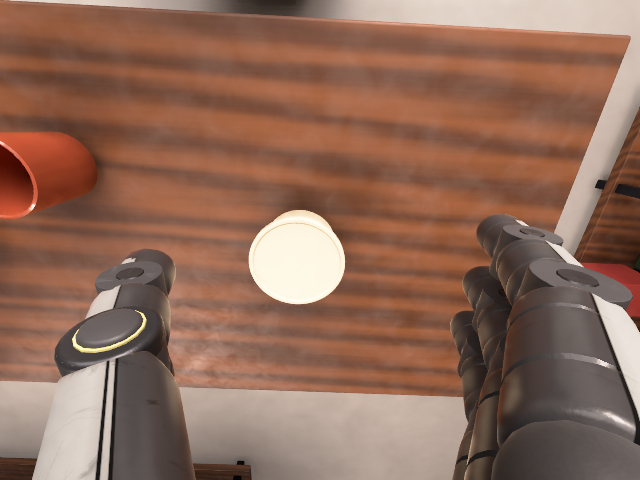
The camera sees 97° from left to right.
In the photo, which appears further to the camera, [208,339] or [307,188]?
[208,339]

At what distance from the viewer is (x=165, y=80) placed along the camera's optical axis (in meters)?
0.345

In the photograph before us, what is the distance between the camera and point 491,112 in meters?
0.358

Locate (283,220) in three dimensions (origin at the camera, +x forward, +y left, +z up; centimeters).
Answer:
(34.1, 4.4, 2.4)

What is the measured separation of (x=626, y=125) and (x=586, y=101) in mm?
1176

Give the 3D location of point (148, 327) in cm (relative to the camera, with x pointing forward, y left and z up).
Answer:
(9.3, 5.6, -2.9)

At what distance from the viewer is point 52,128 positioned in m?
0.367

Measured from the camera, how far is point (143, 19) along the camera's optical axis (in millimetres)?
321

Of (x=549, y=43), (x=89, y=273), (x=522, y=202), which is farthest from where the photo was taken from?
(x=89, y=273)

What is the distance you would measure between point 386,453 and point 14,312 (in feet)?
7.103

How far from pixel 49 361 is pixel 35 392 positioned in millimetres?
1801

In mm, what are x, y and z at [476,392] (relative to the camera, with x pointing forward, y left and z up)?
(120, -66, -65)

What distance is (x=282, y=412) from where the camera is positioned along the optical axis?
1.749 metres

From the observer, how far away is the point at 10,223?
418 millimetres

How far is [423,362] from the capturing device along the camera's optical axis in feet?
1.715

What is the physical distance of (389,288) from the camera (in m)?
0.460

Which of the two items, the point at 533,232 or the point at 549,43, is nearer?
the point at 533,232

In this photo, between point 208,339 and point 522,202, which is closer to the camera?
point 522,202

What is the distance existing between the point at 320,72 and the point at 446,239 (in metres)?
0.290

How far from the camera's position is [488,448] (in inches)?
2.74

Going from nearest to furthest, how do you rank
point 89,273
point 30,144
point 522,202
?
point 30,144 → point 522,202 → point 89,273

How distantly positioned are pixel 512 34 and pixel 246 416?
2.078 metres

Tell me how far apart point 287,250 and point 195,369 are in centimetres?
34.6
